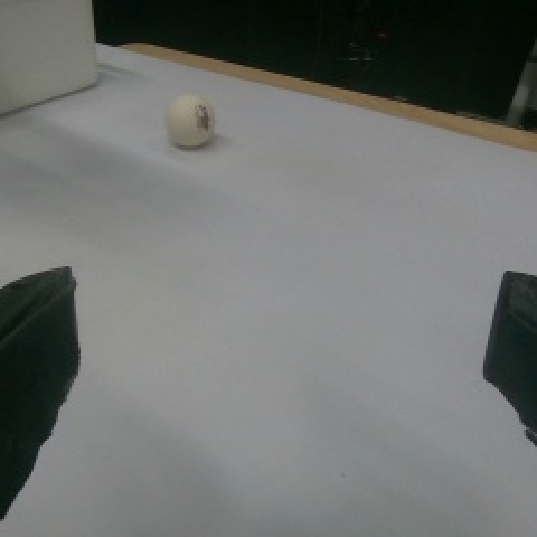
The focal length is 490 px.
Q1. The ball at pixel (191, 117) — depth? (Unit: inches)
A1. 14.4 inches

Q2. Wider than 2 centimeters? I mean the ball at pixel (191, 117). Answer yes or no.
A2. Yes

